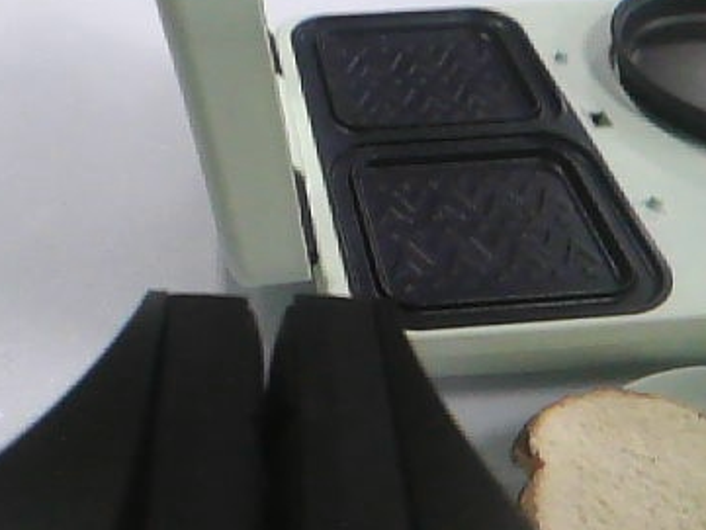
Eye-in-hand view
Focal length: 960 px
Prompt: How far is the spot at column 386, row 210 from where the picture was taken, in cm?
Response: 45.7 centimeters

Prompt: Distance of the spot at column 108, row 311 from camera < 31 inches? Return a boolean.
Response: true

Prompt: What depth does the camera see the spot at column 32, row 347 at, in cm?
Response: 45.9 centimeters

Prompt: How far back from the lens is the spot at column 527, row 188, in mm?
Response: 474 millimeters

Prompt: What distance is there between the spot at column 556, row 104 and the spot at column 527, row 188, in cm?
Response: 6.8 centimeters

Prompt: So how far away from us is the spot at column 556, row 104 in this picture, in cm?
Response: 51.6 centimeters

